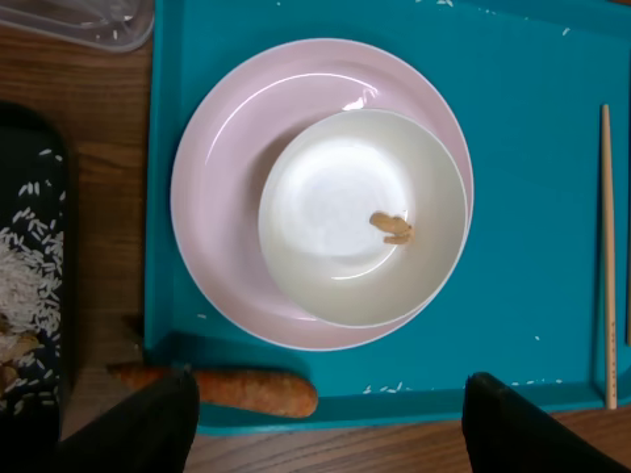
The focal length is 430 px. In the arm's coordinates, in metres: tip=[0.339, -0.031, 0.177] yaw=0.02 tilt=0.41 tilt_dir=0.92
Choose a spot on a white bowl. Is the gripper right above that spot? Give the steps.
White bowl: pixel (364, 164)
Going straight down, the gripper lands at: (261, 262)
Offset right in the image ≈ 0.068 m
Offset up in the image ≈ 0.055 m
Image right, in the arm's axes = (cos(yaw), sin(yaw)) = (cos(0.02), sin(0.02)) = (1.000, 0.020)
Image up, in the arm's axes = (-sin(yaw), cos(yaw)) = (-0.020, 1.000)
Move = offset right × image right + offset up × image up = 0.068 × (1.000, 0.020) + 0.055 × (-0.020, 1.000) = (0.067, 0.056) m
New position = tip + move = (0.339, -0.031) + (0.067, 0.056) = (0.406, 0.025) m
Length of the move = √(0.067² + 0.056²) = 0.087 m
Lined up (within 0.02 m)? 0.087 ≥ 0.02, so no
